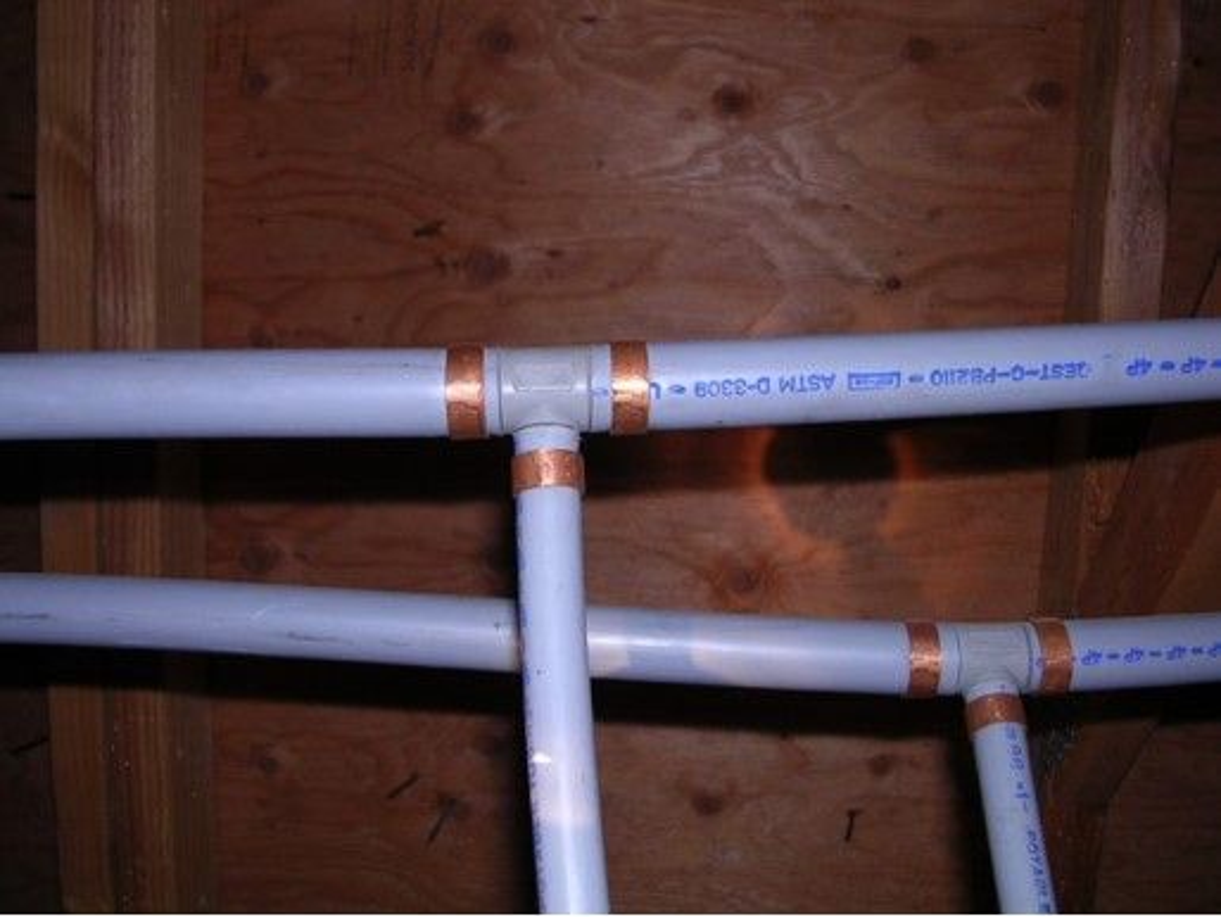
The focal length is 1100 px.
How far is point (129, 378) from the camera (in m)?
0.331
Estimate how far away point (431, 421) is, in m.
0.340
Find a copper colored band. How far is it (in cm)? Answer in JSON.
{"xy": [628, 388], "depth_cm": 34.0}
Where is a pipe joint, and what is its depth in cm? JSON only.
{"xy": [996, 654], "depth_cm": 40.1}
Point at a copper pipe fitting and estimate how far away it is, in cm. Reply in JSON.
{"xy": [464, 393], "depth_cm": 33.8}
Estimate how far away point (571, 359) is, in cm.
34.4
